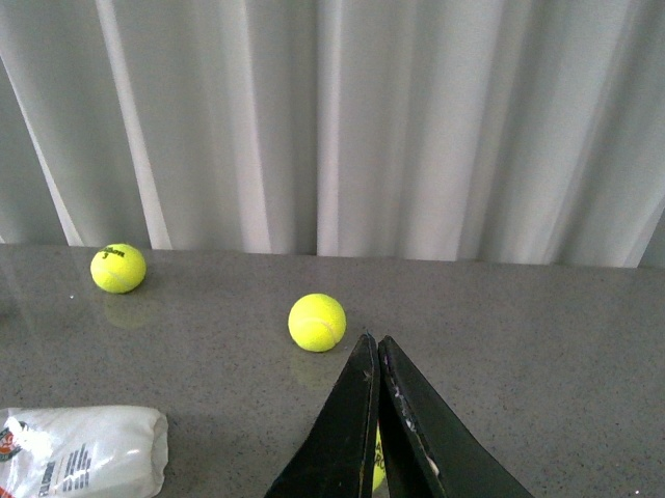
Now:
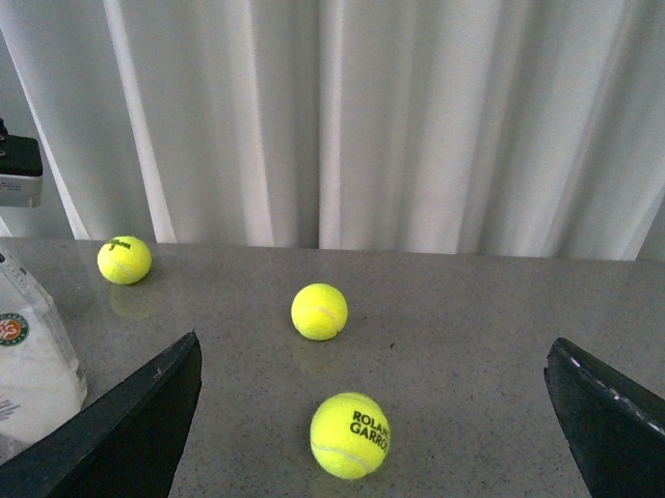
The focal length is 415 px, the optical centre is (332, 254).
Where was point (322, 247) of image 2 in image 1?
[320, 254]
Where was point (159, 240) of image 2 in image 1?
[154, 246]
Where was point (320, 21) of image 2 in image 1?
[318, 24]
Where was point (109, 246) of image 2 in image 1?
[103, 254]
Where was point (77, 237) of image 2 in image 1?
[71, 243]
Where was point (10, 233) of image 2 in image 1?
[2, 239]
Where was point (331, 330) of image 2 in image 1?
[330, 341]
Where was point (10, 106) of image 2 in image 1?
[1, 109]
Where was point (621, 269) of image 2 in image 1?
[623, 276]
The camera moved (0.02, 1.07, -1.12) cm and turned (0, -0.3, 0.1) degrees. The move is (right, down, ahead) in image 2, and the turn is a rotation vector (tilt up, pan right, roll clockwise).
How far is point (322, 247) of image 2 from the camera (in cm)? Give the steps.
Match in image 1: (320, 254)
Lens distortion: small
With the camera's turn undone = (320, 254) rotated by (0, 0.3, -0.1) degrees = (322, 254)
Shift in y = 254 - 247 = 7 px, too small to triangulate
Estimated depth ~ 72.6 cm
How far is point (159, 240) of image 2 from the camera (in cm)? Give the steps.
Match in image 1: (154, 246)
Lens distortion: small
With the camera's turn undone = (154, 246) rotated by (0, 0.3, -0.1) degrees = (157, 246)
Shift in y = 246 - 240 = 6 px, too small to triangulate
Estimated depth ~ 71.9 cm
